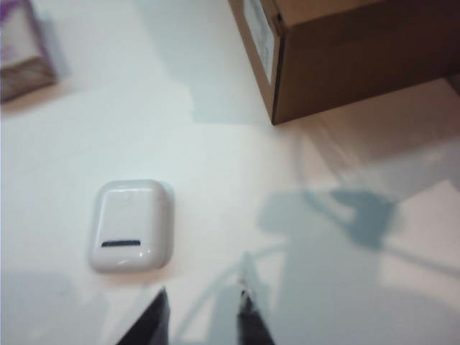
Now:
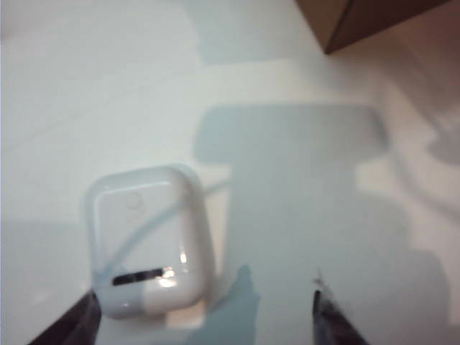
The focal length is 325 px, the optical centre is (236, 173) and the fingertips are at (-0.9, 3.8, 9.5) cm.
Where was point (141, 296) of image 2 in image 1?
[117, 256]
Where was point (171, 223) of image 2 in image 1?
[146, 214]
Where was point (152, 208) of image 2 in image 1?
[136, 203]
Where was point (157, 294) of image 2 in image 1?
[127, 257]
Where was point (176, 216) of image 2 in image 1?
[150, 211]
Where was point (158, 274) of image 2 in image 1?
[131, 244]
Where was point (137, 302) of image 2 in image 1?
[114, 260]
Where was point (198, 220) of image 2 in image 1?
[165, 215]
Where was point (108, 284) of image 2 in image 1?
[98, 246]
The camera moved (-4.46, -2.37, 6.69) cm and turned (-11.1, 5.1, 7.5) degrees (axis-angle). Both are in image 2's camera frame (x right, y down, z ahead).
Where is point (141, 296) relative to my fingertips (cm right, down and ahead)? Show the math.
Same point in image 1: (117, 256)
Lens distortion: small
Without the rotation = (117, 256) rotated by (11.1, -5.1, -7.5) degrees = (96, 210)
Parallax in y = 210 − 296 = -86 px
Pixels from centre = 210 − 173 = 37 px
Depth = (focal length × move down − pixels from centre × move ahead) ÷ parallax = (325 × (-2.37) − 37 × 6.69) ÷ (-86) = (-770.25 − 247.53) ÷ (-86) = -1017.78 ÷ (-86) = 11.8 cm
Right of the camera = (x − centre x) × depth ÷ focal length = (141 − 236) × 11.8 ÷ 325 = -3.4 cm
Down from the camera = (y − centre y) × depth ÷ focal length = (296 − 173) × 11.8 ÷ 325 = 4.5 cm
From the fingertips = (right, down, depth) − fingertips = (-3.4, 4.5, 11.8) − (-0.9, 3.8, 9.5) = (-2.5, 0.7, 2.3) cm
Would closing now pinch that exact spot? no
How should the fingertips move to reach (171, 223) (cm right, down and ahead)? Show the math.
Same point in image 1: (146, 214)
Lens distortion: small
Without the rotation = (146, 214) rotated by (11.1, -5.1, -7.5) degrees = (117, 165)
Parallax in y = 165 − 223 = -58 px
Pixels from centre = 165 − 173 = -8 px
Depth = (focal length × move down − pixels from centre × move ahead) ÷ parallax = (325 × (-2.37) − (-8) × 6.69) ÷ (-58) = (-770.25 − (-53.52)) ÷ (-58) = -716.73 ÷ (-58) = 12.4 cm
Right of the camera = (x − centre x) × depth ÷ focal length = (171 − 236) × 12.4 ÷ 325 = -2.5 cm
Down from the camera = (y − centre y) × depth ÷ focal length = (223 − 173) × 12.4 ÷ 325 = 1.9 cm
From the fingertips = (right, down, depth) − fingertips = (-2.5, 1.9, 12.4) − (-0.9, 3.8, 9.5) = (-1.6, -1.9, 2.9) cm
Would closing now pinch that exact spot? no
